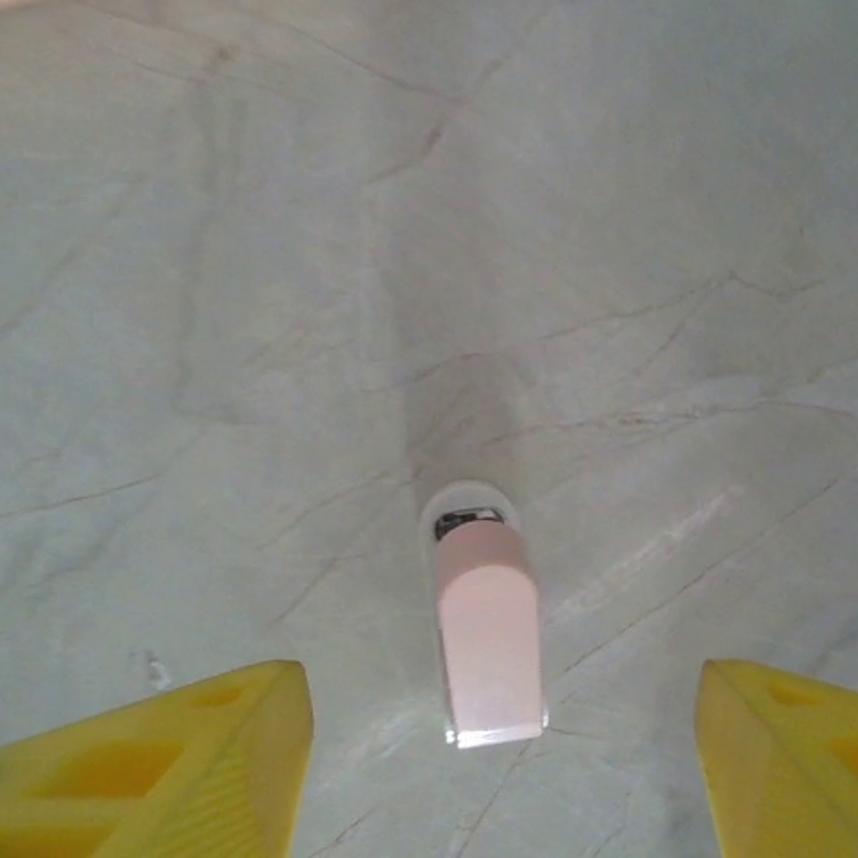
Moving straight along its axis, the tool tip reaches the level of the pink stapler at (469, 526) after 0.07m.
